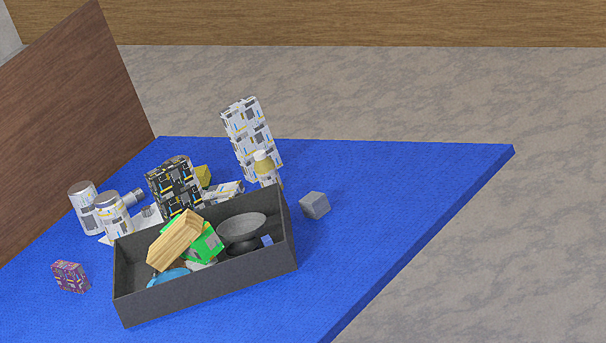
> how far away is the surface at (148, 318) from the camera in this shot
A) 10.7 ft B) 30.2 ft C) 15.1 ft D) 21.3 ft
C
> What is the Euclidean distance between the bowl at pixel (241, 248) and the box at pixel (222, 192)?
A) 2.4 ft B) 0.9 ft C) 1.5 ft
B
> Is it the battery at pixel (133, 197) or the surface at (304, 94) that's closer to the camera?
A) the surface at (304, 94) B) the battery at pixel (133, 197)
B
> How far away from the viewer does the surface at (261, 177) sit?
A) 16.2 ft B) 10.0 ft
A
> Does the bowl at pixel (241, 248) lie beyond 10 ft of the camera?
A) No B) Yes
B
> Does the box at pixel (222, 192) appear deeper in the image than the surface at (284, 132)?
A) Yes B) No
B
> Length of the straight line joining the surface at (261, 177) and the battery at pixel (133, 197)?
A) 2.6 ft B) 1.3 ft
B
